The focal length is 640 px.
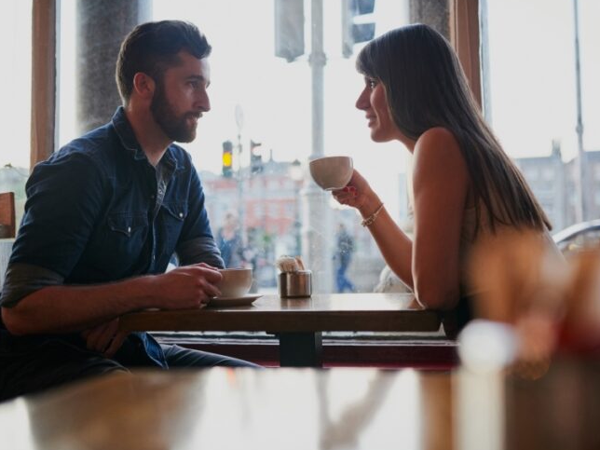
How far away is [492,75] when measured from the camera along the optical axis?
2881 millimetres

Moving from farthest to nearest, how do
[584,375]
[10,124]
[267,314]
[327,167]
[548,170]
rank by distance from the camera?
[10,124], [548,170], [327,167], [267,314], [584,375]

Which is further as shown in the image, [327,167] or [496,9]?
[496,9]

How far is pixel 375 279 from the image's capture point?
9.98ft

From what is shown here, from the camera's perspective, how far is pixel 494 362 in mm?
625

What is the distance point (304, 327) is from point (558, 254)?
651mm

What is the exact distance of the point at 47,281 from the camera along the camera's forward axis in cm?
146

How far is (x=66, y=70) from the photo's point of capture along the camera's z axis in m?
3.45

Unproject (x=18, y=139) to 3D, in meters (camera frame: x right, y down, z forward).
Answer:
(-1.53, -0.46, 3.50)

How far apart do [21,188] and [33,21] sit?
88 centimetres

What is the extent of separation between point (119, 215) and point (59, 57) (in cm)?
212

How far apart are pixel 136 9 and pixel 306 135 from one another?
3.77ft

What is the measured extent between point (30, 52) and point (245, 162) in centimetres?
134

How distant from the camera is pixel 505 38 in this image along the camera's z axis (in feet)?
9.46

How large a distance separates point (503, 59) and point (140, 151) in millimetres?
1812

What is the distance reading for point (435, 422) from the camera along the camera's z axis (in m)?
0.54

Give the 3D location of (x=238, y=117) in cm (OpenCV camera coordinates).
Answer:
(-31, -55, 328)

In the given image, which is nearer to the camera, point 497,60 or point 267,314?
point 267,314

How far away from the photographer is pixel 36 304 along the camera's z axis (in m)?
1.43

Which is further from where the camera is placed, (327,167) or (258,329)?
(327,167)

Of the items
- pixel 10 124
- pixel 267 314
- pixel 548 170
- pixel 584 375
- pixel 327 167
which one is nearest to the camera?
pixel 584 375

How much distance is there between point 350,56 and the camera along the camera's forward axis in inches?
124

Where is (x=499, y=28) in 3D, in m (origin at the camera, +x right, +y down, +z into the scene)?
(0.90, -0.89, 2.89)
